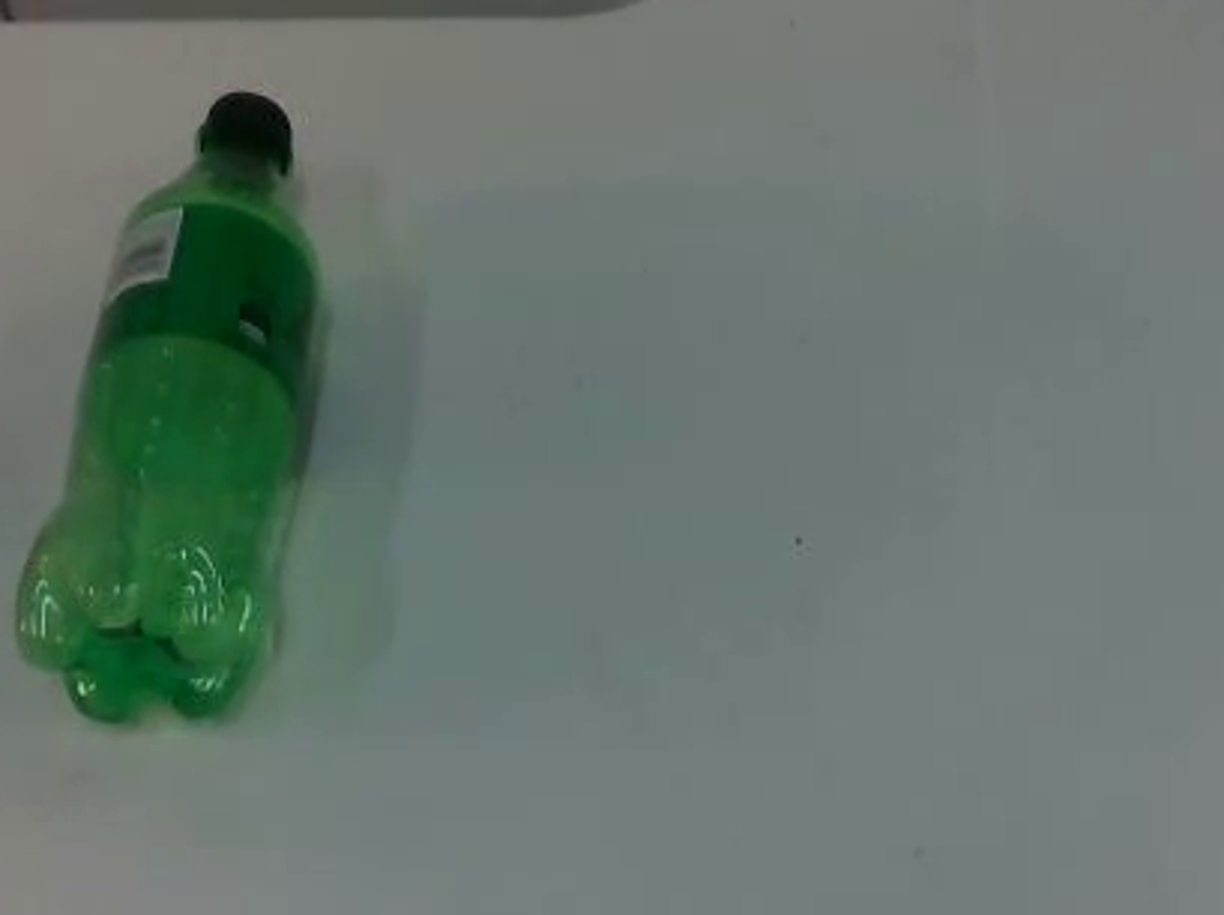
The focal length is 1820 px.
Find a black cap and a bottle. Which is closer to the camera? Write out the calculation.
Black cap: at (246, 127), depth: about 59.8 cm
Bottle: at (148, 599), depth: about 46.5 cm
Comparison: 46.5 < 59.8
Answer: bottle
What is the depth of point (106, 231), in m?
0.63
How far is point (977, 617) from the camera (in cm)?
50.7
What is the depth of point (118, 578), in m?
0.47
